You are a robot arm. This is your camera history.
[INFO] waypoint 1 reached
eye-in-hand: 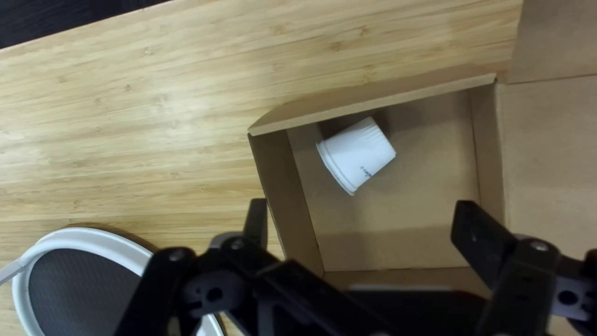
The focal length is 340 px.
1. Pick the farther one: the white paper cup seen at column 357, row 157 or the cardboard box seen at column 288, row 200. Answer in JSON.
{"result": "cardboard box"}
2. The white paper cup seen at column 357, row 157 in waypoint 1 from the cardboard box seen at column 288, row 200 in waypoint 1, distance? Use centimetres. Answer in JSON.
{"result_cm": 7.2}
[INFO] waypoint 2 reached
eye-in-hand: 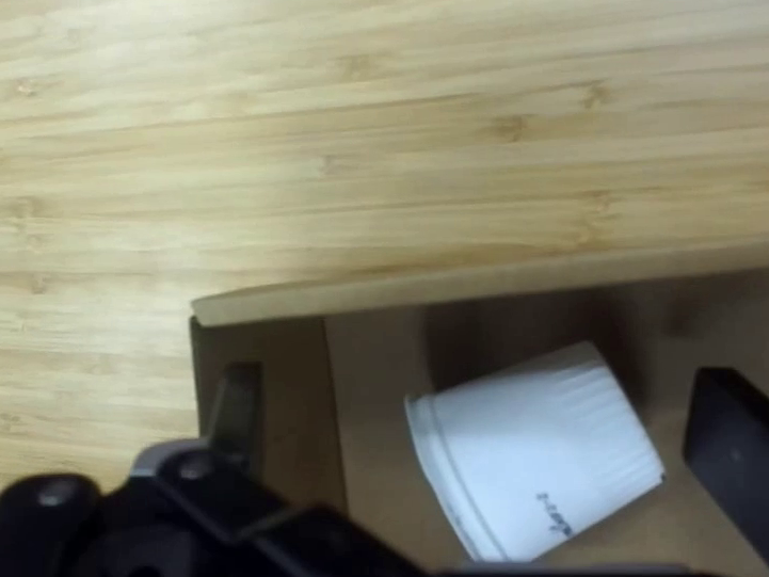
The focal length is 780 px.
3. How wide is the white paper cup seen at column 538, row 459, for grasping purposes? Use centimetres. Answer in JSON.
{"result_cm": 4.7}
